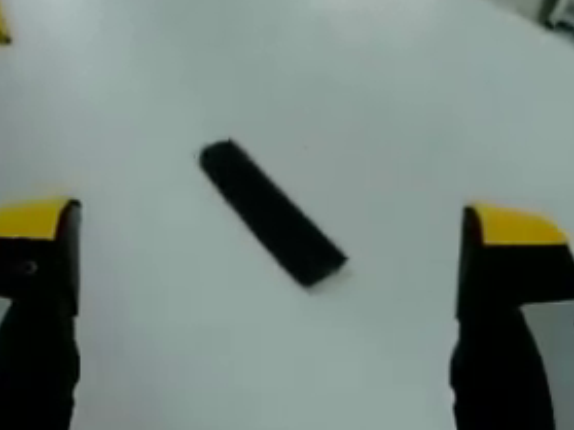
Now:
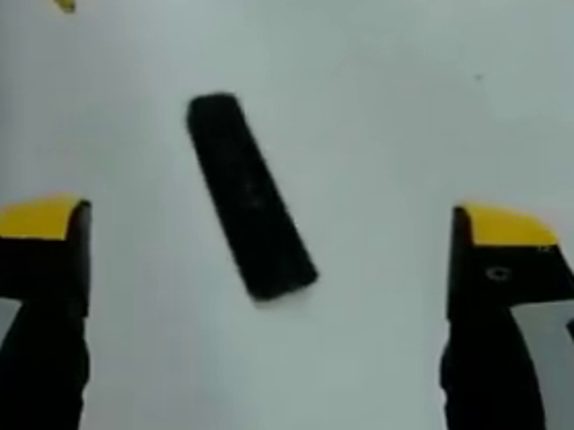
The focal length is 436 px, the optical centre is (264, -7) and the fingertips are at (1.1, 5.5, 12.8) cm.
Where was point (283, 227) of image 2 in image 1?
[307, 228]
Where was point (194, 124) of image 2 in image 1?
[207, 165]
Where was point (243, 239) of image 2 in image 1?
[274, 240]
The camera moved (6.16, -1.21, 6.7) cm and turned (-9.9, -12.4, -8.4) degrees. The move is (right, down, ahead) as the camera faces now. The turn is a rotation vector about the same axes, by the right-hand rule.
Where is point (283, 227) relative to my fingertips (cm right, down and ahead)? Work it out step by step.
Same point in image 1: (307, 228)
Lens distortion: large, but it mostly cancels out here
Corrected for the turn = (307, 228) rotated by (9.9, 12.4, 8.4) degrees = (370, 155)
Shift in x = 370 - 283 = 87 px
Pixels from centre = 370 - 264 = 106 px
Depth = (focal length · move right - pixels from centre · move ahead) / shift = (436 · 6.16 - 106 · 6.7) / 87 = (2685.76 - 710.2) / 87 = 1975.56 / 87 = 22.7 cm
Right of the camera ≈ 1.1 cm
Down from the camera ≈ 13.5 cm
From the fingertips = (right, down, depth) - fingertips = (1.1, 13.5, 22.7) - (1.1, 5.5, 12.8) = (0.0, 8.0, 9.9) cm
Is that point where the fingertips would close? no
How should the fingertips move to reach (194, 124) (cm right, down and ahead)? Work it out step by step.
Same point in image 1: (207, 165)
Lens distortion: small
Corrected for the turn = (207, 165) rotated by (9.9, 12.4, 8.4) degrees = (284, 79)
Shift in x = 284 - 194 = 90 px
Pixels from centre = 284 - 264 = 20 px
Depth = (focal length · move right - pixels from centre · move ahead) / shift = (436 · 6.16 - 20 · 6.7) / 90 = (2685.76 - 134) / 90 = 2551.76 / 90 = 28.4 cm
Right of the camera ≈ -4.8 cm
Down from the camera ≈ 8.9 cm
From the fingertips = (right, down, depth) - fingertips = (-4.8, 8.9, 28.4) - (1.1, 5.5, 12.8) = (-5.9, 3.4, 15.6) cm
Is that point where the fingertips would close? no
